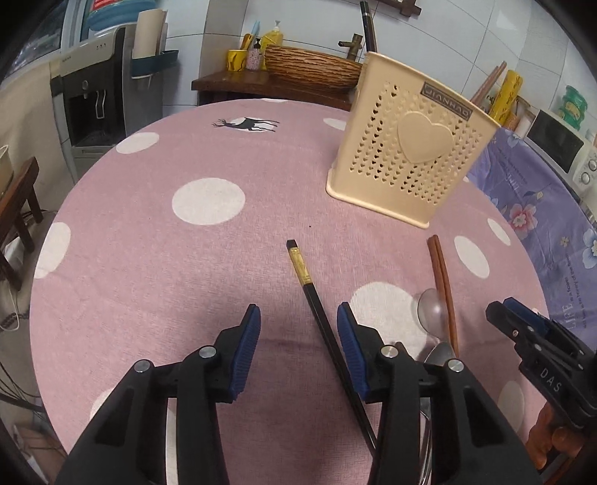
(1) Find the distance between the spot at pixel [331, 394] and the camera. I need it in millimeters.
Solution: 118 millimeters
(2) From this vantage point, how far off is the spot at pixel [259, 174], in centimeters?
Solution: 24.0 centimeters
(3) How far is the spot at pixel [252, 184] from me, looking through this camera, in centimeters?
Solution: 22.6 centimeters
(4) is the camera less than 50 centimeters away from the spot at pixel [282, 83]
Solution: no
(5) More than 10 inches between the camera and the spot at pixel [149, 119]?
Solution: yes
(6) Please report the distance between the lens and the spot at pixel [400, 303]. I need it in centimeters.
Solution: 17.1 centimeters
